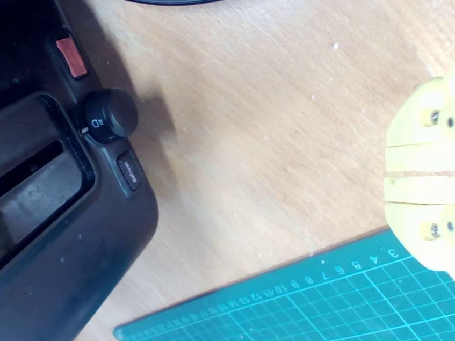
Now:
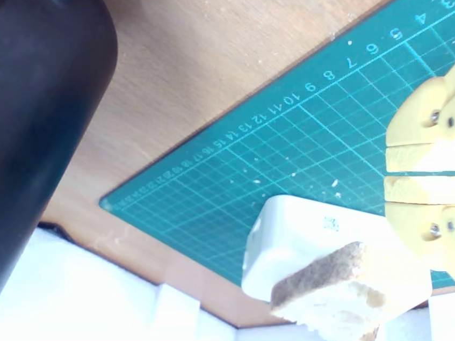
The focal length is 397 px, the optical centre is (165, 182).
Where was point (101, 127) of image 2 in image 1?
[133, 269]
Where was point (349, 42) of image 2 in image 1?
[322, 261]
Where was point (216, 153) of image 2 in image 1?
[219, 315]
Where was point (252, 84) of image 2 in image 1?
[252, 269]
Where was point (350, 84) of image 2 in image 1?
[325, 290]
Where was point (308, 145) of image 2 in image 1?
[293, 329]
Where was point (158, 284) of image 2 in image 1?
out of view
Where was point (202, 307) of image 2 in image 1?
out of view
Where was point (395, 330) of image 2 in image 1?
out of view
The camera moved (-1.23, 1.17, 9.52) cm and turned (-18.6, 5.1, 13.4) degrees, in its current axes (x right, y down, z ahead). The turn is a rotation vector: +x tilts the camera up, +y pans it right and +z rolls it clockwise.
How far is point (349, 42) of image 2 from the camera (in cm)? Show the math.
Same point in image 1: (322, 261)
Lens distortion: small
Corrected for the turn = (322, 261) rotated by (18.6, -5.1, -13.4) degrees = (281, 98)
Shift in x = 281 - 349 = -68 px
Pixels from centre = 281 - 165 = 116 px
Depth = (focal length · move right - pixels from centre · move ahead) / shift = (397 · (-1.23) - 116 · 9.52) / (-68) = (-488.31 - 1104.32) / (-68) = -1592.63 / (-68) = 23.4 cm
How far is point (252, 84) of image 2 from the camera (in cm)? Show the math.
Same point in image 1: (252, 269)
Lens distortion: small
Corrected for the turn = (252, 269) rotated by (18.6, -5.1, -13.4) degrees = (217, 121)
Shift in y = 121 - 84 = 37 px
Pixels from centre = 121 - 182 = -61 px
Depth = (focal length · move down - pixels from centre · move ahead) / shift = (397 · 1.17 - (-61) · 9.52) / 37 = (464.49 - (-580.72)) / 37 = 1045.21 / 37 = 28.2 cm
